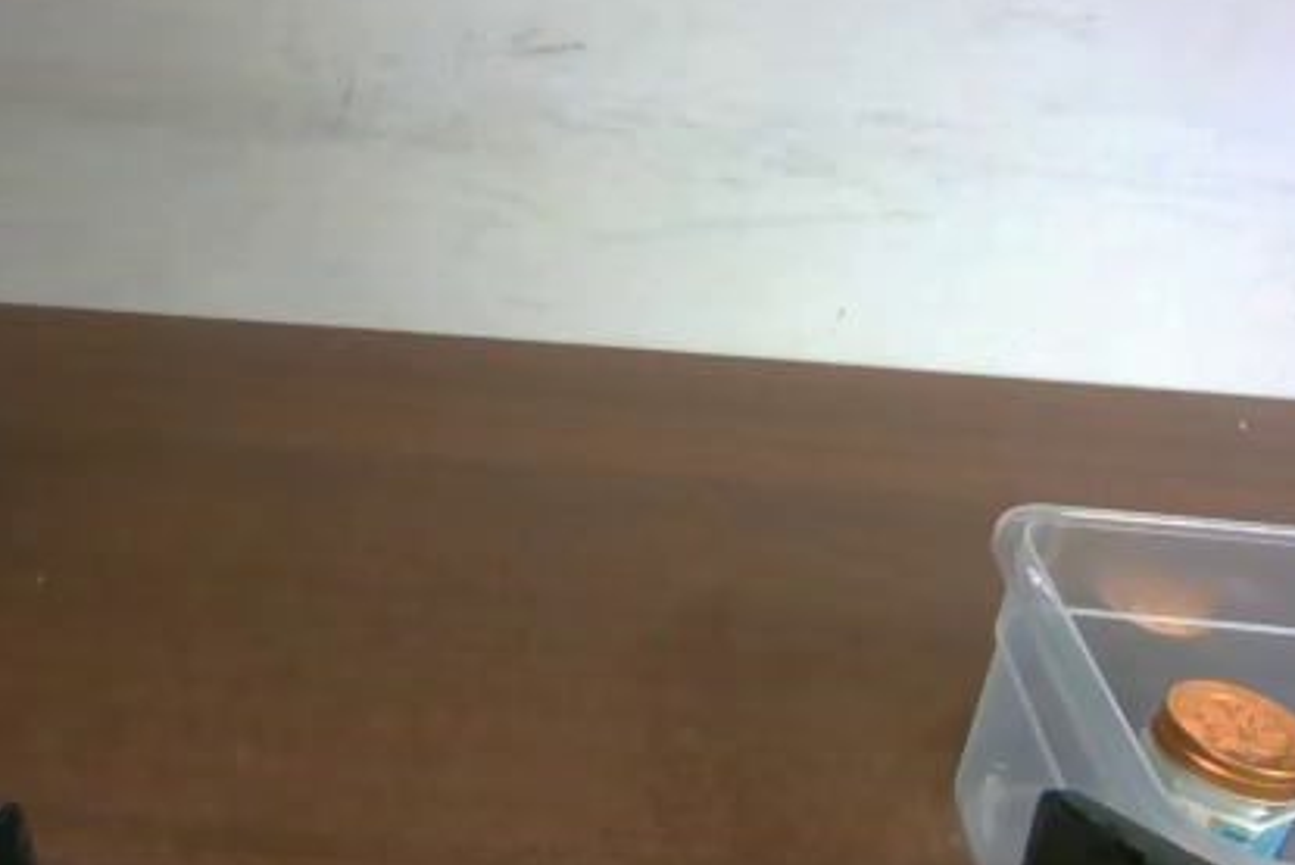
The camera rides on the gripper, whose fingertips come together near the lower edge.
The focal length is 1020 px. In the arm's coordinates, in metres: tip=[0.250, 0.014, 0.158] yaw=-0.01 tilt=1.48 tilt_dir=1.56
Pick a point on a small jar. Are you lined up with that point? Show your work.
Small jar: at (1234, 754)
Going straight down, the gripper lands: below the image
Error right in the image: about 0.205 m
Error up in the image: about 0.142 m
Image right, in the arm's axes = (cos(yaw), sin(yaw)) = (cos(-0.01), sin(-0.01)) = (1.000, -0.010)
Image up, in the arm's axes = (-sin(yaw), cos(yaw)) = (0.010, 1.000)
Move = error right * image right + error up * image up = 0.205 * (1.000, -0.010) + 0.142 * (0.010, 1.000) = (0.206, 0.140) m
Goal = tip + move = (0.250, 0.014) + (0.206, 0.140) = (0.456, 0.154) m
Distance to move = sqrt(0.206^2 + 0.140^2) = 0.249 m
Lined up (within 0.02 m)? 0.249 >= 0.02, so no
